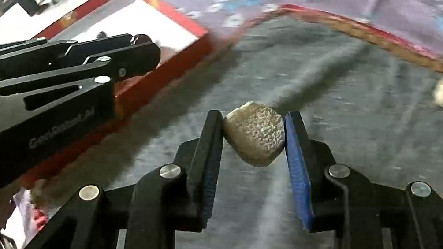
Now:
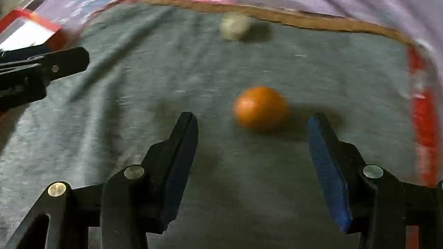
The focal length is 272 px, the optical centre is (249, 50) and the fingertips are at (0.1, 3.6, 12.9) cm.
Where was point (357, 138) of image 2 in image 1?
out of view
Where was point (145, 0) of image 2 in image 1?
[327, 22]
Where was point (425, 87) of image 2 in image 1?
out of view
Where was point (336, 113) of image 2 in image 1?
out of view
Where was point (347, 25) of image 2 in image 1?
out of view
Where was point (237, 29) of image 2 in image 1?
out of view
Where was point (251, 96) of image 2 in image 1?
out of view
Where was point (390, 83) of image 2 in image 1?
out of view
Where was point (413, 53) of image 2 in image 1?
out of view
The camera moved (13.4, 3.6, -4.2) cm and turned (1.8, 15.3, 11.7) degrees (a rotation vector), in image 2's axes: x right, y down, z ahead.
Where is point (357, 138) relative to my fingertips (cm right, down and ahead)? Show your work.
In image 1: out of view, so can't triangulate
Estimated depth ~ 17.3 cm
Right of the camera ~ 7.6 cm
Down from the camera ~ 6.1 cm
From the fingertips = (right, down, depth) - fingertips = (7.6, 6.1, 17.3) - (0.1, 3.6, 12.9) = (7.5, 2.5, 4.4) cm
Is that point where the fingertips would close? no
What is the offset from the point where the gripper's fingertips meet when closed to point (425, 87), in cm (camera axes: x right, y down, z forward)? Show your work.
In image 1: out of view, so can't triangulate
Estimated depth ~ 18.5 cm
Right of the camera ~ 14.2 cm
Down from the camera ~ 3.0 cm
From the fingertips = (right, down, depth) - fingertips = (14.2, 3.0, 18.5) - (0.1, 3.6, 12.9) = (14.1, -0.6, 5.6) cm
Is that point where the fingertips would close? no
